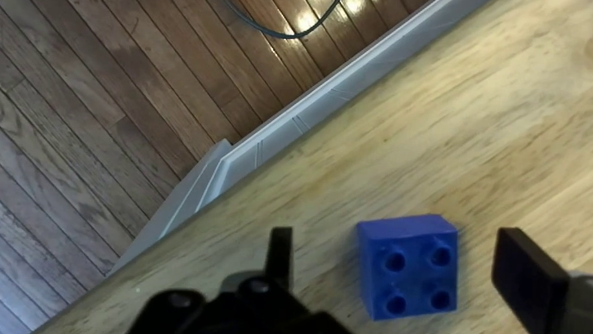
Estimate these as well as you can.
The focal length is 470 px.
Operator: Estimate the camera's range to the spot at (50,240).
Robot: ~43.4 inches
Operator: What is the depth value of the wooden table at (538,151)?
Robot: ~7.0 inches
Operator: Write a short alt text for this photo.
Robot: Blue block between open gripper fingers on a wooden table
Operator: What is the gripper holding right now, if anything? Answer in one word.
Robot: Nothing
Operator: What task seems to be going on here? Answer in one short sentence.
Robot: The gripper seems to be lining up to pick up a blue block.
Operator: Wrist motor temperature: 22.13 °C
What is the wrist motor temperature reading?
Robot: 22.13 °C
